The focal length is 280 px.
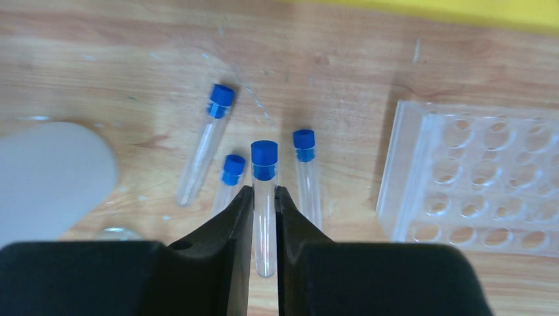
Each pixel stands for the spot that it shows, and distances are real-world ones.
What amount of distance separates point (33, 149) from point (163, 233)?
9.6 centimetres

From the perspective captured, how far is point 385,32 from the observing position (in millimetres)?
147

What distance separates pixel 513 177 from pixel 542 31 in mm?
78

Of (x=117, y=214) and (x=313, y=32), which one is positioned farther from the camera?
(x=117, y=214)

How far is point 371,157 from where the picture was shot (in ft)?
0.568

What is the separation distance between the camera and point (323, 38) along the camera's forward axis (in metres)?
0.150

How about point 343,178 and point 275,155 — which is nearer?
point 275,155

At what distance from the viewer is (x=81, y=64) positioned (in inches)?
6.40

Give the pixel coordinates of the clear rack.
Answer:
[475, 178]

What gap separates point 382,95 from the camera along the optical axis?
159 millimetres

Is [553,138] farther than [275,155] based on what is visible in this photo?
Yes

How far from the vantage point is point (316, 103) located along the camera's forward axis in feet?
0.535

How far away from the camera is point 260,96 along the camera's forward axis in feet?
0.537

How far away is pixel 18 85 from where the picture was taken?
0.170m

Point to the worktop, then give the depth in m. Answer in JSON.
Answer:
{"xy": [132, 52], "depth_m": 0.159}

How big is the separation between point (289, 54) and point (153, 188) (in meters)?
0.125

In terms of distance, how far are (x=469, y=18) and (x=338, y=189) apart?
0.378 ft

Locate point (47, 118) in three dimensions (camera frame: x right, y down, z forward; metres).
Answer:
(-0.144, -0.024, 0.176)

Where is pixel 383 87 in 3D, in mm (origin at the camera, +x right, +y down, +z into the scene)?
(59, -38, 158)
